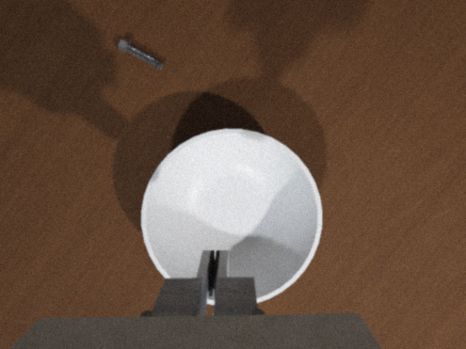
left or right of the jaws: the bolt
Should be left.
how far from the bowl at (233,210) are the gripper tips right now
Estimated at 10.5 cm.
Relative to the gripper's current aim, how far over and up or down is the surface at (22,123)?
Shift 16.9 cm left and 7.1 cm up.
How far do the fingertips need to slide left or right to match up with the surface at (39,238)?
Approximately 15.9 cm left.
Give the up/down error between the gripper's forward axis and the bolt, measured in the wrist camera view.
Estimate: 13.3 cm up.
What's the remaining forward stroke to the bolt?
Looks like 10.8 cm.
